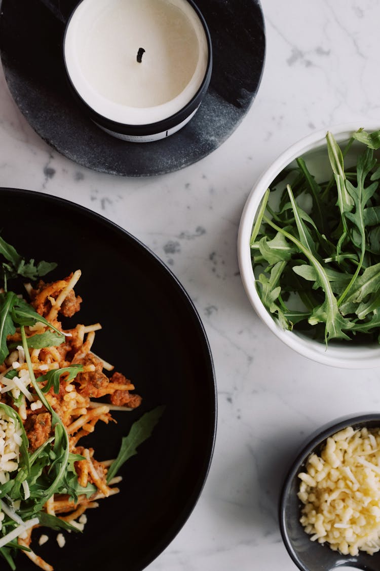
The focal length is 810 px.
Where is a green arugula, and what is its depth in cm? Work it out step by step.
Pixel: (135, 439)
Endpoints: (107, 482), (160, 406)
Apparent size = √((160 - 107)² + (482 - 406)²) = 93 px
True size ≈ 5.7 cm
Distance from the camera = focal length · true size / apparent size = 810 · 5.7 / 93 = 49.6 cm
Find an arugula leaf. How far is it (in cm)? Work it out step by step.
Pixel: (330, 299)
Endpoints: (265, 217), (341, 338)
Apparent size = √((341 - 265)² + (338 - 217)²) = 143 px
True size ≈ 7.9 cm
Distance from the camera = focal length · true size / apparent size = 810 · 7.9 / 143 = 44.7 cm
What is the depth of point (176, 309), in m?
0.493
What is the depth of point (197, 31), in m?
0.466
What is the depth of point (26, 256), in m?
0.492
